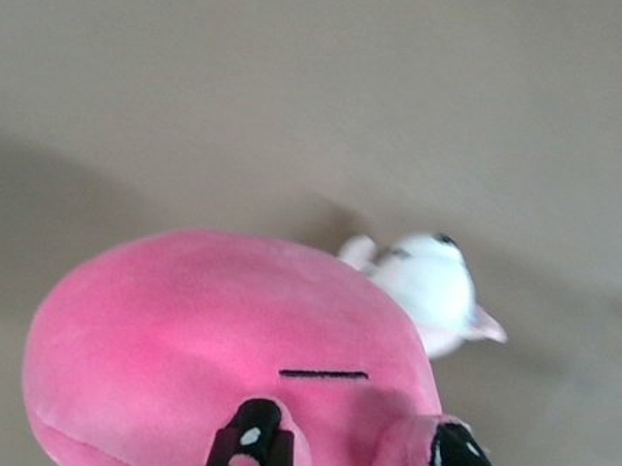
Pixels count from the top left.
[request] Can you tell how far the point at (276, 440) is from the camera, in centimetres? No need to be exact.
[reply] 15
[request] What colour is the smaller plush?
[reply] The smaller plush is mostly white.
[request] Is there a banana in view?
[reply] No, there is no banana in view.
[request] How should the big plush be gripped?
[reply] Squeeze it gently around its soft body so the fabric isn't damaged.
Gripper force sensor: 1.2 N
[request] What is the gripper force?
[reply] 1.2 N
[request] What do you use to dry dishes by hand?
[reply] A dish towel
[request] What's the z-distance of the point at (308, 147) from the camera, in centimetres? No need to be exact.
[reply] 56
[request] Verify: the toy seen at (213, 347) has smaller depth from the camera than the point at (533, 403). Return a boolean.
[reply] true
